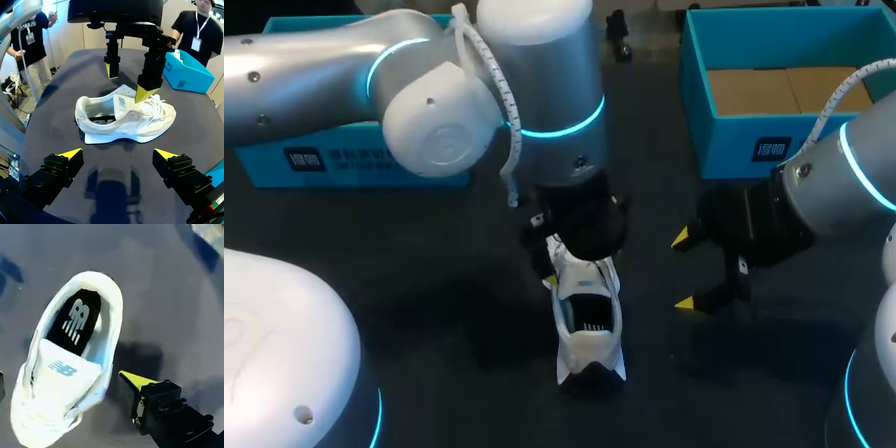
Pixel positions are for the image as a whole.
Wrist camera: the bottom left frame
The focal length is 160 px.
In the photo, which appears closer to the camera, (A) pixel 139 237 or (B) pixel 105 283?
(B) pixel 105 283

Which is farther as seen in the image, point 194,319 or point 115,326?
point 194,319

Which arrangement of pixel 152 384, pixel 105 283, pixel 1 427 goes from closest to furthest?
pixel 152 384 → pixel 105 283 → pixel 1 427

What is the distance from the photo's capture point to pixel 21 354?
0.231m

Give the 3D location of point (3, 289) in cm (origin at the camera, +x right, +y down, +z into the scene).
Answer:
(-18.2, -7.7, 21.7)

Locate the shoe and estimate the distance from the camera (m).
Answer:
(59, 382), 0.148 m

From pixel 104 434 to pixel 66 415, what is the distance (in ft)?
0.496

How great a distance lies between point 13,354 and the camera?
0.228 m

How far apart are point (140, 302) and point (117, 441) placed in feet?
0.888

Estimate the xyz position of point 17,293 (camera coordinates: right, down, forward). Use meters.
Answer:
(-0.154, -0.069, 0.223)

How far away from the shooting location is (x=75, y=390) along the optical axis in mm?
153

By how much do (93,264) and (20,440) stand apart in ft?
1.041

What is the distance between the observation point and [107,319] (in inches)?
7.26

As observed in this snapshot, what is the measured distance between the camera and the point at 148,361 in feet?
0.909

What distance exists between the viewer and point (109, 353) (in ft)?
0.562

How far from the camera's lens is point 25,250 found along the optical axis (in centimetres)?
22.0

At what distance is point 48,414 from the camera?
0.534 ft

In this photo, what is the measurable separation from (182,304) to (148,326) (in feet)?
0.294
